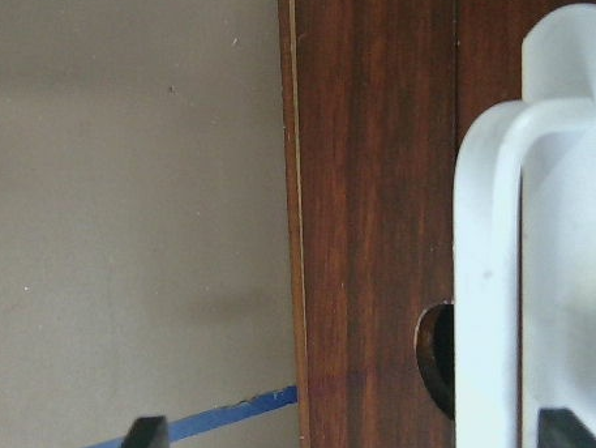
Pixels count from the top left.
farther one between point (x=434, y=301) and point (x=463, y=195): Point (x=434, y=301)
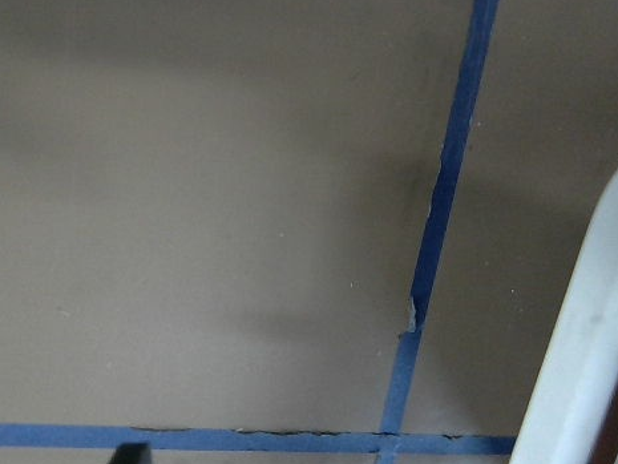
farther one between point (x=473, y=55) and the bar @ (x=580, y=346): Point (x=473, y=55)
